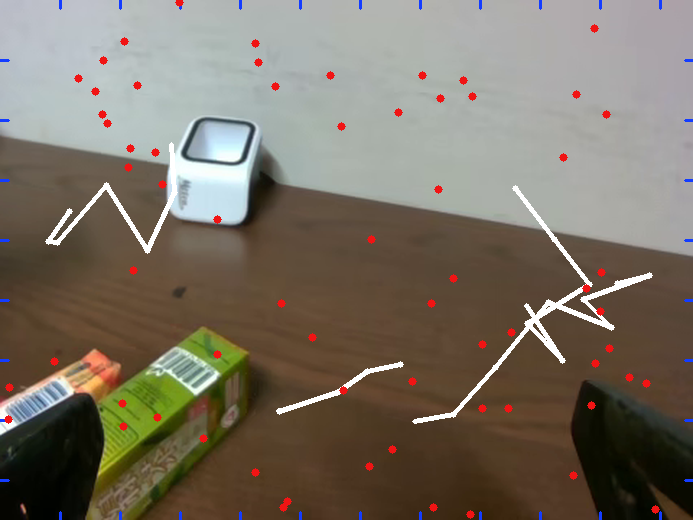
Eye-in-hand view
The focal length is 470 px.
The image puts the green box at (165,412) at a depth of 21.7 centimeters.
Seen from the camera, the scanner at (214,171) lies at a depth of 47.0 centimeters.
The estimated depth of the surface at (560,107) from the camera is 50.4 centimeters.
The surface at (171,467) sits 23.3 centimeters from the camera.
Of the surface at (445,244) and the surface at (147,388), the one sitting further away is the surface at (445,244).
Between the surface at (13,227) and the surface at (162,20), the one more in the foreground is the surface at (13,227).
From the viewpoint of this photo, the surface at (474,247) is 52.2 centimeters away.
